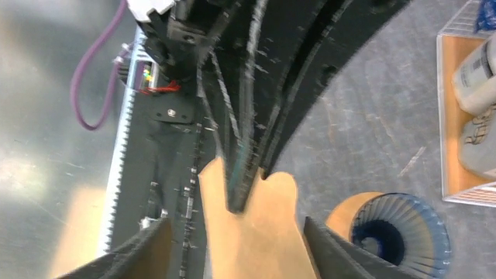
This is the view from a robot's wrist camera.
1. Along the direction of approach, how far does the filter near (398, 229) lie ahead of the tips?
About 10.8 centimetres along the axis.
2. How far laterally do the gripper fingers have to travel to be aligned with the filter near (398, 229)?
Roughly 17.1 centimetres right.
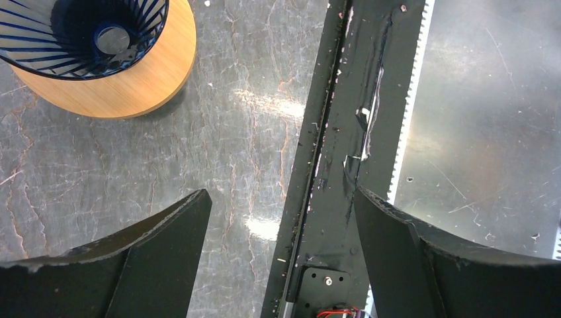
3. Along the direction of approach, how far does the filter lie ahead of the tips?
About 10.0 centimetres along the axis.
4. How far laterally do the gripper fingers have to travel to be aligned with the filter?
Roughly 13.9 centimetres left.
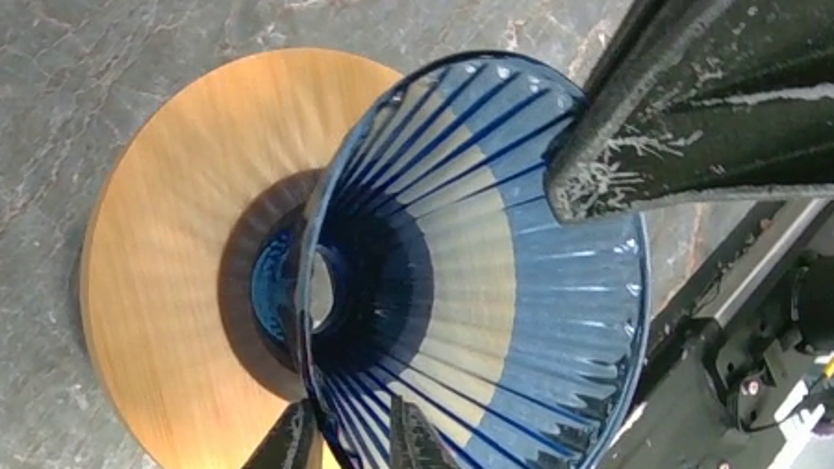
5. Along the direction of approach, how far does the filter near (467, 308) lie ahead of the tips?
About 5.4 centimetres along the axis.
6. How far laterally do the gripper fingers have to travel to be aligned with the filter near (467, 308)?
Roughly 2.9 centimetres right.
